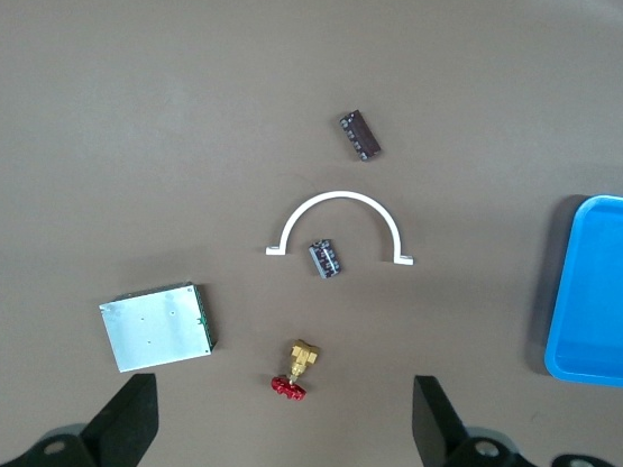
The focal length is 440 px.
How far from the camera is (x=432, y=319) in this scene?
2.038 feet

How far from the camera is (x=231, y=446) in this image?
0.645m

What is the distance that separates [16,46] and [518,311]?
2.528 feet

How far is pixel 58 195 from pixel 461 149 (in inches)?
21.76

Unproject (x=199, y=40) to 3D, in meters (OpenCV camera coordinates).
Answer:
(-0.146, -0.251, 0.566)

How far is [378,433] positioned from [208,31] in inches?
24.17

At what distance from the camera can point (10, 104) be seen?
1.881 feet

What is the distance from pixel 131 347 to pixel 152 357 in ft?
0.099

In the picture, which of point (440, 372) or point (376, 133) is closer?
point (376, 133)

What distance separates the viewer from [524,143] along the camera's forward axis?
588mm

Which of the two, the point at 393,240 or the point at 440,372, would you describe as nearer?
the point at 393,240

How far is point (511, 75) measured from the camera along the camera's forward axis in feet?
1.890

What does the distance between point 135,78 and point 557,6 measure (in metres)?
0.562

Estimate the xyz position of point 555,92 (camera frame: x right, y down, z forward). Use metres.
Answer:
(0.327, -0.189, 0.579)

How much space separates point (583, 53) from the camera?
0.573 meters

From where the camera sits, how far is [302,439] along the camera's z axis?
645 millimetres

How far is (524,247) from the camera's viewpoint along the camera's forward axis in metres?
0.608

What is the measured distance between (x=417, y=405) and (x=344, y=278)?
0.468 metres

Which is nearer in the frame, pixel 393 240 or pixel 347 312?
pixel 393 240

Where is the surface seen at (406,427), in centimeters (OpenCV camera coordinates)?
(14.2, 28.9, 64.4)

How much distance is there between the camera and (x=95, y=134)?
581mm
